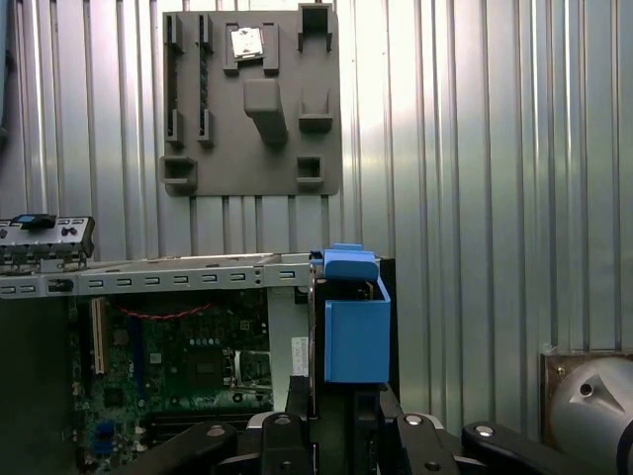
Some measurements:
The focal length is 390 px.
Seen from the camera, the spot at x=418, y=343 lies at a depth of 47.7 cm.
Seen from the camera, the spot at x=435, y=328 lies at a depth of 47.7 cm.
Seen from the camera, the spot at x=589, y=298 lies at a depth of 47.9 cm.
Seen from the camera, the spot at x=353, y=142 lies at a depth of 47.3 cm.
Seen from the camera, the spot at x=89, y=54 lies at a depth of 46.7 cm.
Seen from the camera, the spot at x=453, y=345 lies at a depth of 47.8 cm.
